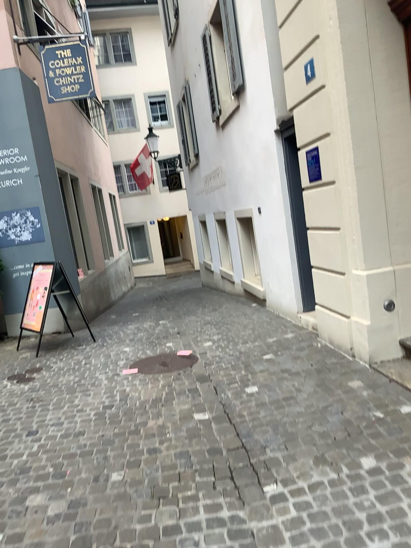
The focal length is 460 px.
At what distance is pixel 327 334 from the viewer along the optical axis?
13.8 ft

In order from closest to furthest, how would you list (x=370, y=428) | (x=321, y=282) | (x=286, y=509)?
(x=286, y=509) < (x=370, y=428) < (x=321, y=282)

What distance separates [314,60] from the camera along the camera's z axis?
3656 mm

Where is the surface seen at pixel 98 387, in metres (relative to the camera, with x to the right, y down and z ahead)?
(-0.94, 1.06, 4.05)

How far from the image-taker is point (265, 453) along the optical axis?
2.64 metres

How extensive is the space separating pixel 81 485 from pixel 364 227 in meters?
2.64

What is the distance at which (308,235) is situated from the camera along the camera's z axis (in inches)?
172

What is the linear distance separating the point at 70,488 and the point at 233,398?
1372 millimetres

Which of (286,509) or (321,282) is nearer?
(286,509)

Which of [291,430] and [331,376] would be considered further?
[331,376]

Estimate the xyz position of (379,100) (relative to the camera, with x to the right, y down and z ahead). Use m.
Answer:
(1.31, -1.26, 3.43)

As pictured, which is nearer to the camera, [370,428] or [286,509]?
[286,509]

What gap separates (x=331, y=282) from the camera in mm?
3965

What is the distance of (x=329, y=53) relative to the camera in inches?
136

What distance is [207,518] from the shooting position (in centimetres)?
217

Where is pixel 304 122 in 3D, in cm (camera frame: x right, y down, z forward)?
(87, -128, 401)

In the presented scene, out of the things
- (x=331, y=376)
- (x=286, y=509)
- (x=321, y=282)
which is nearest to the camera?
(x=286, y=509)

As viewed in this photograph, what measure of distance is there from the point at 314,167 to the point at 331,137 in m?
0.41

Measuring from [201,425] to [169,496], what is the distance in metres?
0.76

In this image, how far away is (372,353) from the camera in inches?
143

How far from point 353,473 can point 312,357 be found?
169 cm

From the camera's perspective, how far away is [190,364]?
14.7 ft

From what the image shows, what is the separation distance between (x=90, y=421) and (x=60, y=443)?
0.32m
